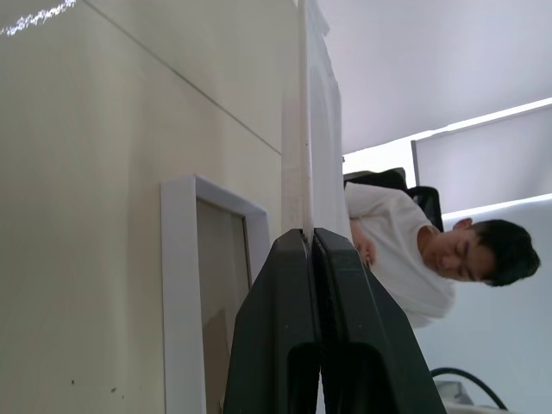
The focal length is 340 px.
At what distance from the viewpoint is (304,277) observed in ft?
0.23

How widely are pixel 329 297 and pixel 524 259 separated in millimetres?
1057

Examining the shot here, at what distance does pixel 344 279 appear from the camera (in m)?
0.07

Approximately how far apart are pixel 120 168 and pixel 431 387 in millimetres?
212

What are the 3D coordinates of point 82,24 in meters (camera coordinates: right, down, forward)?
(-0.125, -0.117, 0.215)

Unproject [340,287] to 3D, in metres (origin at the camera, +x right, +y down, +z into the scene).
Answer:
(0.012, 0.016, 0.066)

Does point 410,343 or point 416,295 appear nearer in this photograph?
point 410,343

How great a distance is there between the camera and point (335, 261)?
0.241 ft

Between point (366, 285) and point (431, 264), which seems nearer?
point (366, 285)

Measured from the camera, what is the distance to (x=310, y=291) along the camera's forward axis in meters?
0.07

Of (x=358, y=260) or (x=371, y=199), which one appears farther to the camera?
(x=371, y=199)

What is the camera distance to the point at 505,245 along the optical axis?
902 millimetres

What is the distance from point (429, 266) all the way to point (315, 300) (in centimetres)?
99.9

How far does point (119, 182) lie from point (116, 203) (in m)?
0.01

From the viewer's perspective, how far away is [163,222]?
234 mm

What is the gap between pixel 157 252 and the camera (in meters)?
0.23

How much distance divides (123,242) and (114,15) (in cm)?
16.4

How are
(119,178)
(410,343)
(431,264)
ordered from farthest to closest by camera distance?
(431,264) > (119,178) > (410,343)

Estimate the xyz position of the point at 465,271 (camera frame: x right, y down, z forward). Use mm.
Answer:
(516, 176, 930)

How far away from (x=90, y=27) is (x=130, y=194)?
0.11 metres

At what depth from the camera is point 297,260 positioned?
0.07 meters

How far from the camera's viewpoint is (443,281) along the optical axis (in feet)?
3.17

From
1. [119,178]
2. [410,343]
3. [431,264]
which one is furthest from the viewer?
[431,264]
